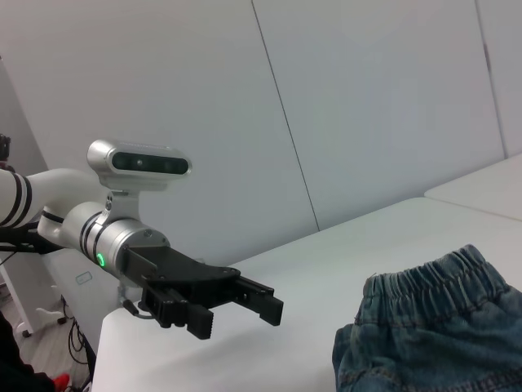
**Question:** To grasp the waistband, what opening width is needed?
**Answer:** around 0.040 m

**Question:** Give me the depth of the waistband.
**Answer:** around 0.355 m

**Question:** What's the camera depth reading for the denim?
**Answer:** around 0.354 m

